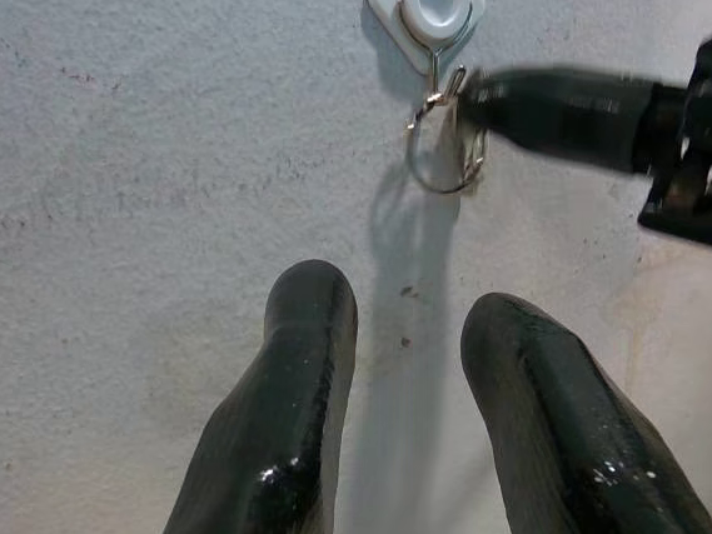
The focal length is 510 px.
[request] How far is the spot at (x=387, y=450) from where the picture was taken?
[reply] 25.7cm
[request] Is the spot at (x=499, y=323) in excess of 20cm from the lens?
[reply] No
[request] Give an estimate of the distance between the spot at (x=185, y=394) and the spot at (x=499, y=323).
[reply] 14.7cm
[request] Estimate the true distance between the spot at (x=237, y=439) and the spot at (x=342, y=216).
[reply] 15.6cm
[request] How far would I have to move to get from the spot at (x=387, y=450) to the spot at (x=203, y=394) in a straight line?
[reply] 10.5cm
